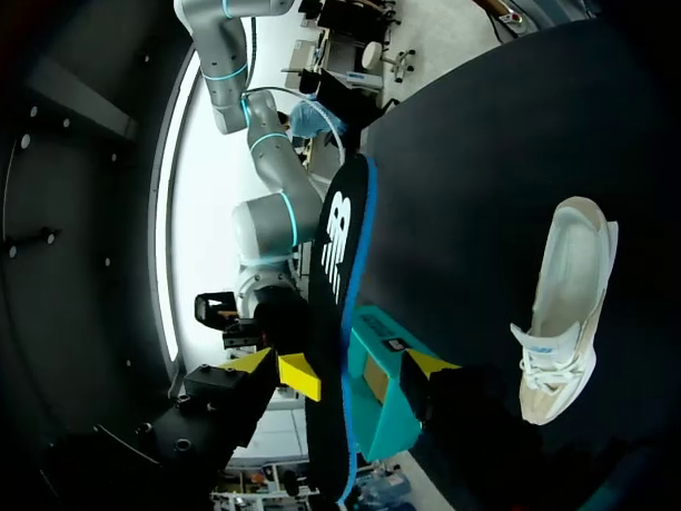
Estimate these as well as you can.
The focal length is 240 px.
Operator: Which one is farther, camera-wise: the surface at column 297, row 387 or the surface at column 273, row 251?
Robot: surface at column 273, row 251
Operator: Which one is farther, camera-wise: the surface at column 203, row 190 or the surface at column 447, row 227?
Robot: surface at column 203, row 190
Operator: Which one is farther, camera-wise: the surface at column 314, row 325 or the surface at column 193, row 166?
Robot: surface at column 193, row 166
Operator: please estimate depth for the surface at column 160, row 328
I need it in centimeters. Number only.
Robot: 236.5
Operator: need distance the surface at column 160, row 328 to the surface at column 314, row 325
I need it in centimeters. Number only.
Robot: 339.3
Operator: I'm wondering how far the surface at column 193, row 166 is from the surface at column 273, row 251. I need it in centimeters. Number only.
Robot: 310.2
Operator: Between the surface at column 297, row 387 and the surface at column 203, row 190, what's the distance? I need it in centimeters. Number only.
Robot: 320.0
